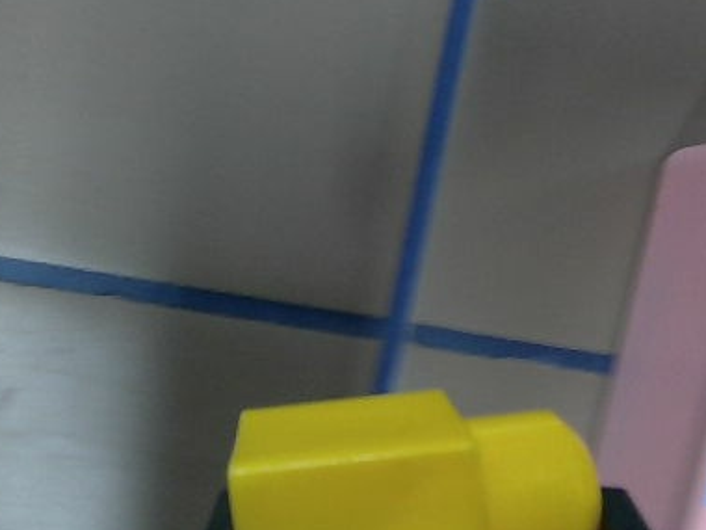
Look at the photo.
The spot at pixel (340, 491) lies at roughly 12.7 centimeters from the camera.
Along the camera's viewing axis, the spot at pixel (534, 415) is 14.6 centimeters out.
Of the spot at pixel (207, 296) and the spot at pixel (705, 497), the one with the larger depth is the spot at pixel (207, 296).
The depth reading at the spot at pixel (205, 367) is 37.5 centimeters.
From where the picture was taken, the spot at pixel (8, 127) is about 35.2 centimeters away.
